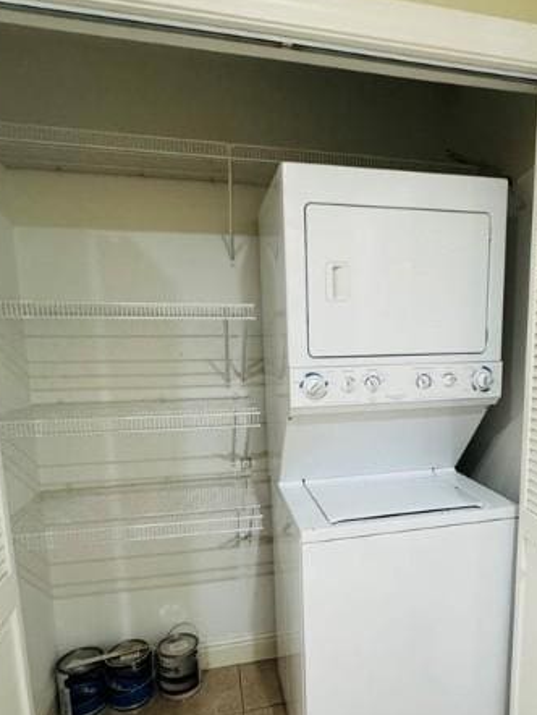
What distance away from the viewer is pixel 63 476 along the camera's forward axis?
2.33 meters

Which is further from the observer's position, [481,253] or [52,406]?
[52,406]

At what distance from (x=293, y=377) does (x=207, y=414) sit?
0.68 m

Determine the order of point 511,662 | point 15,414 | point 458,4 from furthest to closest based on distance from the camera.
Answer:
point 15,414 → point 511,662 → point 458,4

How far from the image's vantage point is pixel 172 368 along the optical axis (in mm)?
2383

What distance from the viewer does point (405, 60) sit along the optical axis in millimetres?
1397

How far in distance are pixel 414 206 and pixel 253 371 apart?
1084 millimetres

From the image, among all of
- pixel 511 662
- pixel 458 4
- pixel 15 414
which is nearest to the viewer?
pixel 458 4

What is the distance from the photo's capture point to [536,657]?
143 cm

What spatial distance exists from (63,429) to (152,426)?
0.35m

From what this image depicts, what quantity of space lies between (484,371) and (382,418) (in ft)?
1.28

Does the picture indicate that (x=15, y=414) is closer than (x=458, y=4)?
No

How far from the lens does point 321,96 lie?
8.05 feet

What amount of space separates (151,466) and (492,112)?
2.09 metres

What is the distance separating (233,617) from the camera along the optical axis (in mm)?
2470

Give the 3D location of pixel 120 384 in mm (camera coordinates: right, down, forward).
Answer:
(-633, 138, 2362)

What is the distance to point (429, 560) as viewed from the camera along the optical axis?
1.55m

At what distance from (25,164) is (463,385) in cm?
189

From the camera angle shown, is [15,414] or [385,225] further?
[15,414]

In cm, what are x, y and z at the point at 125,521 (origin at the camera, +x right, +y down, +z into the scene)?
(-64, 76, 235)

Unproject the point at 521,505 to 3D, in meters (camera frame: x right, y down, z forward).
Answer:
(0.83, 0.49, 1.53)

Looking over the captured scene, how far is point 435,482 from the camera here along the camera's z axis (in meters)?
1.90

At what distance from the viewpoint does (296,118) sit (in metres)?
2.44
